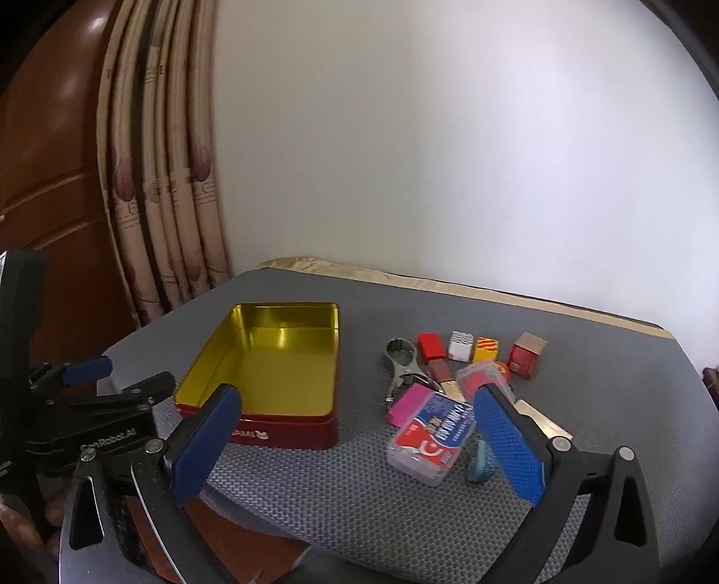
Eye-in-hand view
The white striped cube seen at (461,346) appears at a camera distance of 36 centimetres.
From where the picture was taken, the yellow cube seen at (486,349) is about 33 centimetres away.
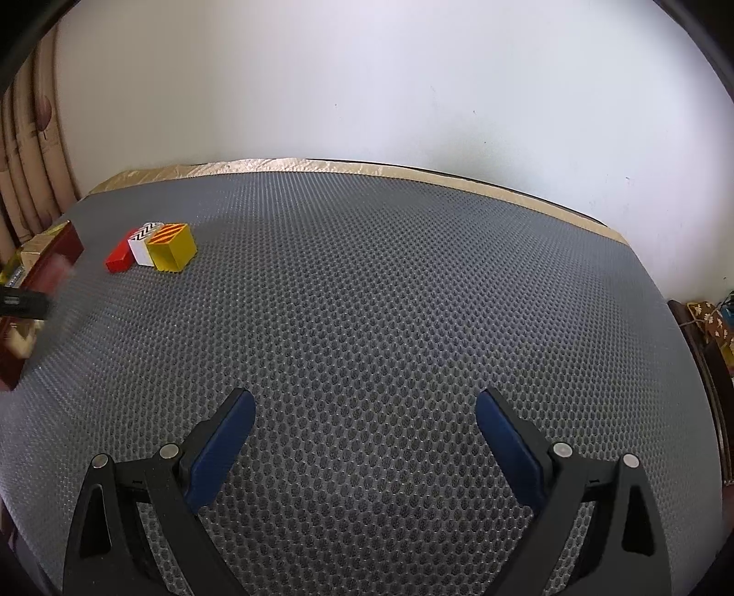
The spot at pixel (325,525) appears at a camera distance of 10 centimetres.
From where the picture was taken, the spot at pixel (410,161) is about 44 centimetres away.
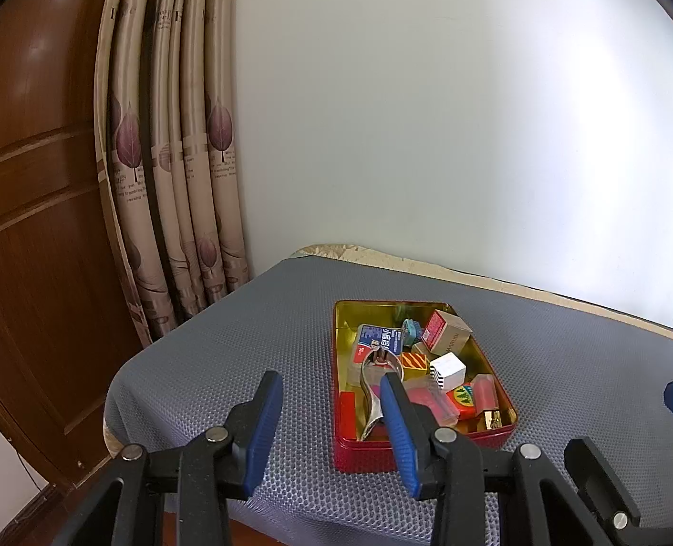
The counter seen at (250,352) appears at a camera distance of 38 centimetres.
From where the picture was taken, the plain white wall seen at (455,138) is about 56 centimetres away.
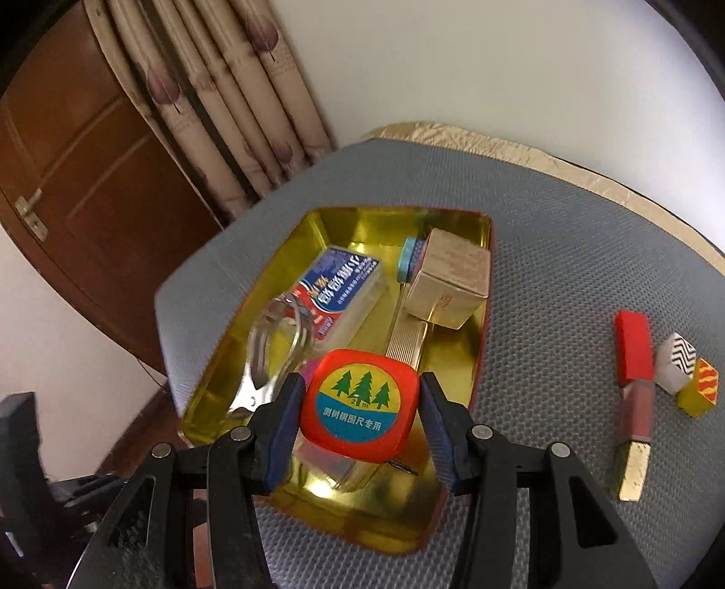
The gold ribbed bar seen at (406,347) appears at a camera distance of 19 centimetres.
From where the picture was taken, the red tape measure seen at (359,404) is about 10 centimetres away.
